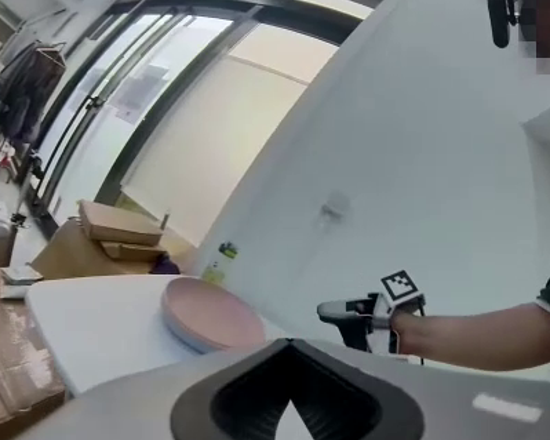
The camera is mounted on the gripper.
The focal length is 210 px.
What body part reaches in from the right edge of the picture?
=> Arm
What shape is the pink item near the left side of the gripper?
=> It is round.
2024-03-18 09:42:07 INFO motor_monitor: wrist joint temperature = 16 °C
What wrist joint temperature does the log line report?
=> The log line reports a wrist joint temperature of 16 °C.
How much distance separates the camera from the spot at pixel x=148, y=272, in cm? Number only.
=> 63.6
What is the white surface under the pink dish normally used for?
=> It is a table, normally used for putting things on.
